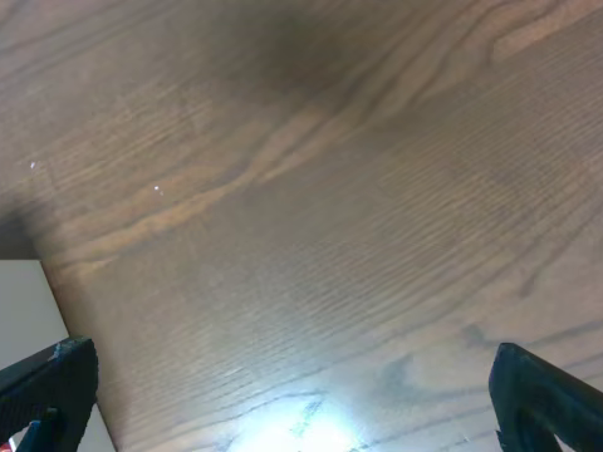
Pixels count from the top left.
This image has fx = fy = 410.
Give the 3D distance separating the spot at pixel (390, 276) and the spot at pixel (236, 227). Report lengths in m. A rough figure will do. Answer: about 0.14 meters
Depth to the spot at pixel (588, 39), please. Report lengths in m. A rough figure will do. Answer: about 0.34 meters
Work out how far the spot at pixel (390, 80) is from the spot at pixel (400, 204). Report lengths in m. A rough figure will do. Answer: about 0.11 meters
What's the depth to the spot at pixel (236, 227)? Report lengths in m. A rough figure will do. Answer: about 0.35 meters
